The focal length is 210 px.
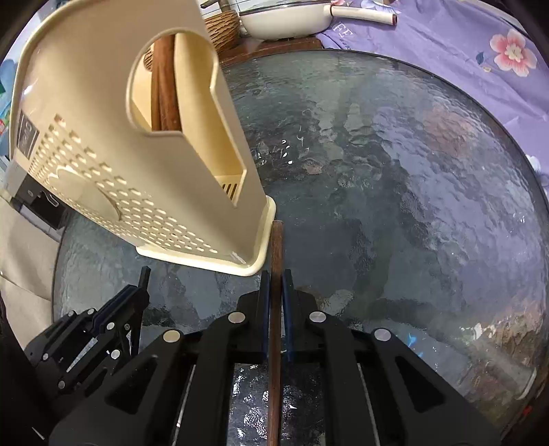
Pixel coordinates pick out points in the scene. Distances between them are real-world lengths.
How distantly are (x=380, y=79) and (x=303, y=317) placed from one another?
1.102ft

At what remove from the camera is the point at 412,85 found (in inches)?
8.55

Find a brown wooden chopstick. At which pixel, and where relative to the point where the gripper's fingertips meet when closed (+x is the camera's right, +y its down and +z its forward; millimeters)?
[277, 240], offset (1, -24, 16)

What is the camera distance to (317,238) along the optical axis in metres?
0.143

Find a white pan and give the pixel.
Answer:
[284, 17]

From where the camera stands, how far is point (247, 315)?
0.082m

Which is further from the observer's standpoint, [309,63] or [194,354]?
[309,63]

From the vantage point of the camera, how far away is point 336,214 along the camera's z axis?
5.83 inches

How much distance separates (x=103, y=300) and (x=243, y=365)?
6.81 inches

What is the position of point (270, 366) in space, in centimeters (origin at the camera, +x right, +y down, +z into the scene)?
(-0.2, 8.7, 10.5)

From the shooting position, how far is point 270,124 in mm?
224

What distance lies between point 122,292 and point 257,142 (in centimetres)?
19.1

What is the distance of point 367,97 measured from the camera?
216 millimetres

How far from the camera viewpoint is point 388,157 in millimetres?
162

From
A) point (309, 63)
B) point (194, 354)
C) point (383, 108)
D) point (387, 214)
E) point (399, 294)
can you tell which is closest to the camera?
point (194, 354)

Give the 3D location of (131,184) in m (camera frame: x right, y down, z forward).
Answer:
(-0.045, -0.012, 0.055)

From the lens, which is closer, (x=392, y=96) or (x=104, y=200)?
(x=104, y=200)

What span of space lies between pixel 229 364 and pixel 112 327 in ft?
0.313

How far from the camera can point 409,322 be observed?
9.9cm
